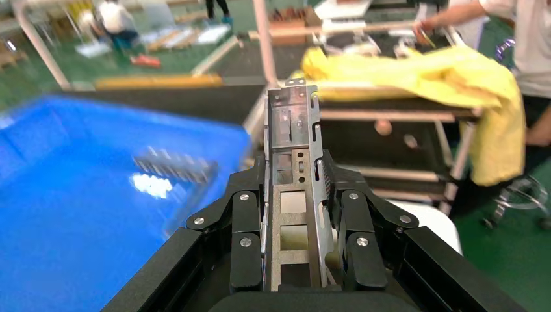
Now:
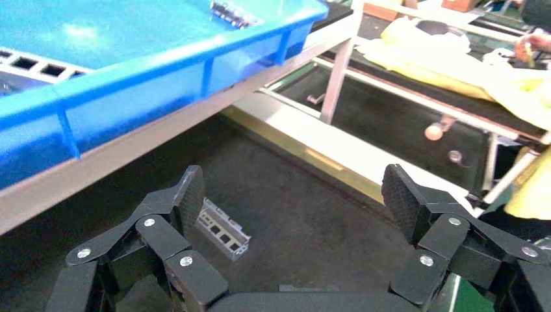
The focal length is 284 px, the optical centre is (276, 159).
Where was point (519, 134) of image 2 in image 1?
[453, 113]
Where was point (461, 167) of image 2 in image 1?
[420, 149]
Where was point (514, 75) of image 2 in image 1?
[426, 66]
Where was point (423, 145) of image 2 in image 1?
[379, 142]
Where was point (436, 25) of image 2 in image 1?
[343, 36]
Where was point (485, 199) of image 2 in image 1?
[451, 173]
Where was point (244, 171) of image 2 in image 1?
hidden
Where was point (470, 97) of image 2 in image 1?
[400, 98]
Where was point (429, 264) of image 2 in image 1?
on the gripper
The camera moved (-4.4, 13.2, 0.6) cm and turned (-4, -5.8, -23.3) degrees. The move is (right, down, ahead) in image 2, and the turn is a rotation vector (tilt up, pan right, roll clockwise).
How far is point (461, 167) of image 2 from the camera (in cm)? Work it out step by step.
Same point in image 1: (420, 149)
Lens distortion: small
With the camera's turn undone = (420, 149) rotated by (4, 5.8, 23.3) degrees = (453, 196)
Disparity in y = 196 − 167 = 29 px
Pixels from centre = 196 − 159 = 37 px
Depth = (focal length × move down − pixels from centre × move ahead) / disparity = (284 × 13.2 − 37 × 0.6) / 29 = (3748.8 − 22.2) / 29 = 3726.6 / 29 = 128.5 cm
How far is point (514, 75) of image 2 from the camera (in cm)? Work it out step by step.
Same point in image 1: (426, 66)
Lens distortion: small
With the camera's turn undone = (426, 66) rotated by (4, 5.8, 23.3) degrees = (499, 117)
Disparity in y = 117 − 75 = 42 px
Pixels from centre = 117 − 159 = -42 px
Depth = (focal length × move down − pixels from centre × move ahead) / disparity = (284 × 13.2 − (-42) × 0.6) / 42 = (3748.8 − (-25.2)) / 42 = 3774 / 42 = 89.9 cm
